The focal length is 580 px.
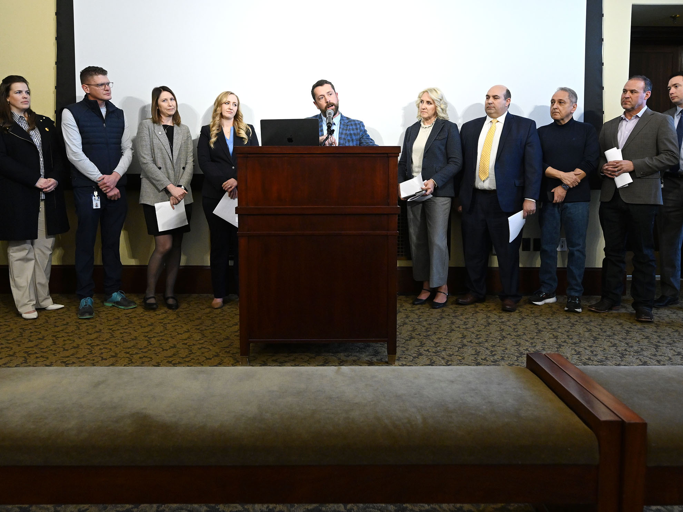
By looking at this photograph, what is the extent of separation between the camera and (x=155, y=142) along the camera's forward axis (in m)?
4.23

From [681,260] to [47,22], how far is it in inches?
228

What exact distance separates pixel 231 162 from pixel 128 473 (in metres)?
3.25

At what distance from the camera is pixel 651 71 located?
5.65 meters

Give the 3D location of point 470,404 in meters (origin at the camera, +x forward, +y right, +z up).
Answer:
(1.20, 0.27, -0.31)

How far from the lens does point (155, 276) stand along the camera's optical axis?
171 inches

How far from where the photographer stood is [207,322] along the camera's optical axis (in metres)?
3.89

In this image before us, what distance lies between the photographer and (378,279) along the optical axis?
287 cm

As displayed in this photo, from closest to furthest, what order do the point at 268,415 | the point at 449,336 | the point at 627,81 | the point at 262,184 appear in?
the point at 268,415
the point at 262,184
the point at 449,336
the point at 627,81

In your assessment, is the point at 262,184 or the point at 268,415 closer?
the point at 268,415

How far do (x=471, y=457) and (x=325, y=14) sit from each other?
4.23 metres

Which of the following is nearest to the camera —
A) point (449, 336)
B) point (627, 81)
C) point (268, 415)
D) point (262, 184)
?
point (268, 415)

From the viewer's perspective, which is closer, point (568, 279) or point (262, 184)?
point (262, 184)

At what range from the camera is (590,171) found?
4.27 meters

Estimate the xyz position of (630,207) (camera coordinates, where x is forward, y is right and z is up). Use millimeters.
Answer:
(4083, 2025, 343)

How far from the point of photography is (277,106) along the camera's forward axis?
15.3 ft

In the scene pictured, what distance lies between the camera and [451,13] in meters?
4.63

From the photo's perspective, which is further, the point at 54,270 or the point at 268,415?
the point at 54,270

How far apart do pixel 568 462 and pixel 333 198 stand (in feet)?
6.28

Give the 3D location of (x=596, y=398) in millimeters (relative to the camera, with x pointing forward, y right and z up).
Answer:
(1192, 521, -291)

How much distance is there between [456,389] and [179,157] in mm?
3503

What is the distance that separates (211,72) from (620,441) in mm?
4277

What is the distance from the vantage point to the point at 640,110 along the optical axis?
4.17 m
